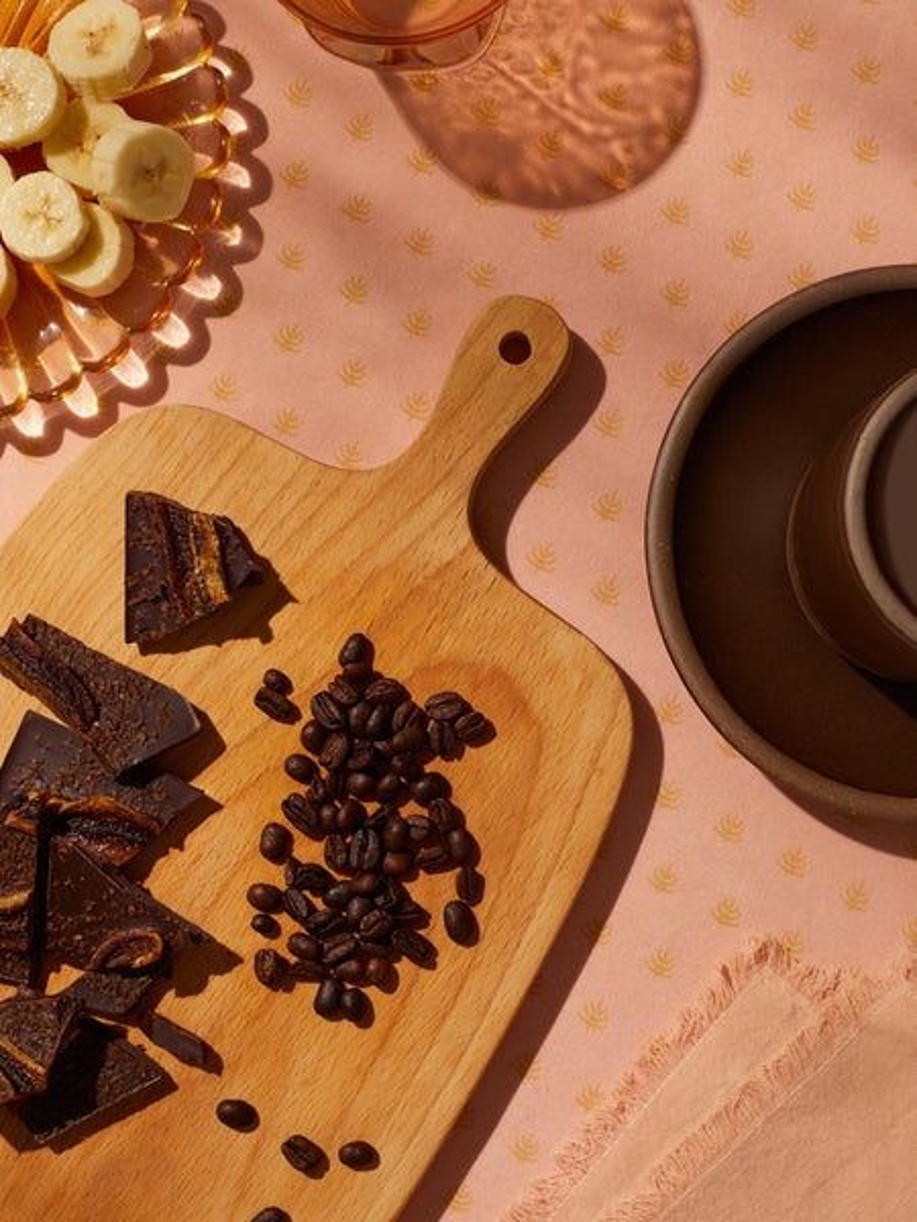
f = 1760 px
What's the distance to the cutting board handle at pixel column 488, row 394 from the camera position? About 0.500 meters.
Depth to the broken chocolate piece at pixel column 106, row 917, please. It's 0.489 meters away.
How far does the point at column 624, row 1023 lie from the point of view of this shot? About 0.499 meters.
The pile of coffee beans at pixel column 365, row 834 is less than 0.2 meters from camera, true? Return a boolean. false
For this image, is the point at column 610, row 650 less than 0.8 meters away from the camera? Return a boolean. true
